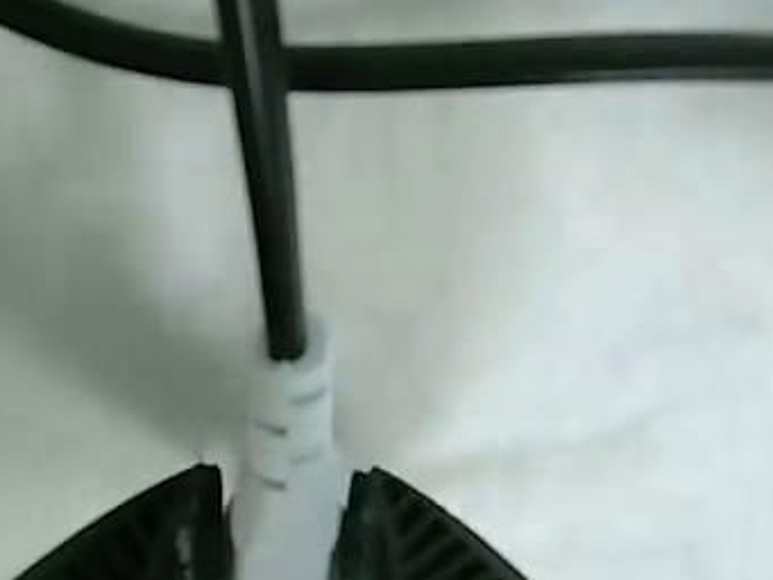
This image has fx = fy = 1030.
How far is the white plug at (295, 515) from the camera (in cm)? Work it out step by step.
Real size ≈ 1.3 cm
Endpoints: (229, 512), (340, 517)
Size in pixels = √((340 - 229)² + (517 - 512)²) = 111 px
Depth = focal length × real size / size in pixels = 1030 × 1.3 / 111 = 12.1 cm
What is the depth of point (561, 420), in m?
0.122
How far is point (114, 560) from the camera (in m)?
0.107
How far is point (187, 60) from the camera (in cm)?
9.9
